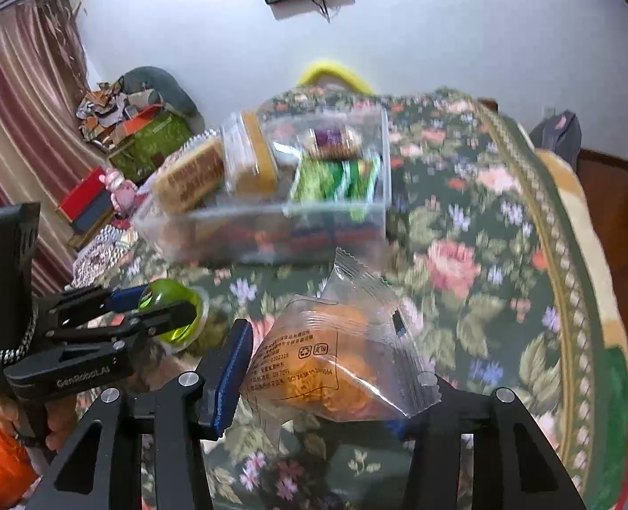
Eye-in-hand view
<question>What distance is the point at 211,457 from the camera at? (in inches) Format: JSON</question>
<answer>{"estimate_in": 5.2}</answer>
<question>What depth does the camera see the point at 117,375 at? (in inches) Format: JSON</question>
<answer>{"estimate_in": 4.1}</answer>
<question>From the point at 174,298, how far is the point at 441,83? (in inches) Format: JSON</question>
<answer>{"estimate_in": 59.2}</answer>
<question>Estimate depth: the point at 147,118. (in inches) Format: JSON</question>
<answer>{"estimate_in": 50.8}</answer>
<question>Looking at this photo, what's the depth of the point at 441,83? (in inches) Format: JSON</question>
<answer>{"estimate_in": 43.1}</answer>
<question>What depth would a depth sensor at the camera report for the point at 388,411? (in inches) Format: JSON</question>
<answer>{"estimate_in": 2.8}</answer>
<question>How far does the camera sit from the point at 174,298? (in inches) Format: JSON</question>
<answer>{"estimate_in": 7.1}</answer>
